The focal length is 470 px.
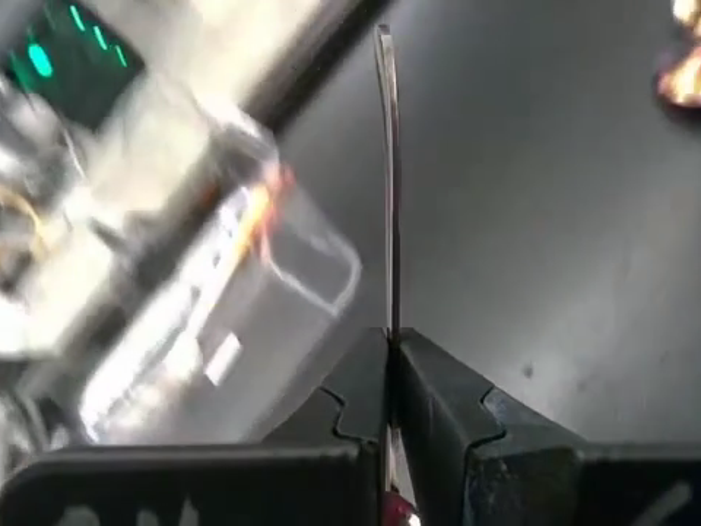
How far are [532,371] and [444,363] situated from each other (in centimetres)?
17.4

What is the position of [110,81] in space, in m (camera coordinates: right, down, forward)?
(-1.100, -0.833, 2.154)

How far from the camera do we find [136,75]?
2186 mm

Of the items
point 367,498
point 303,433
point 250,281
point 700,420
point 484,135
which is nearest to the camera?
point 367,498

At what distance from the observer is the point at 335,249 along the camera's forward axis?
0.328 meters

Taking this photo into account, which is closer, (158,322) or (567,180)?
(567,180)

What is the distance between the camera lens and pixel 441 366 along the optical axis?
3.30 inches

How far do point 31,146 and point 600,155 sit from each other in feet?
8.865

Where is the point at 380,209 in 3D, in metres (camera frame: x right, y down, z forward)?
(0.021, -0.037, 0.326)

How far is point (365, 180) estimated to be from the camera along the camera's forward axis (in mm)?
346

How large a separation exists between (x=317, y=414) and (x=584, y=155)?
10.40 inches

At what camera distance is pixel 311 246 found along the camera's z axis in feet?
1.105

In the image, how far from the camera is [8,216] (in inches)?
89.84

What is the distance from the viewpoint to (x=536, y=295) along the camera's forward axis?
253 millimetres

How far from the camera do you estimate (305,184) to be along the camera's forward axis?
370 millimetres

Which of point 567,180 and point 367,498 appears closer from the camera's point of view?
point 367,498

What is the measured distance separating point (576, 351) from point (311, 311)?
15.8 centimetres
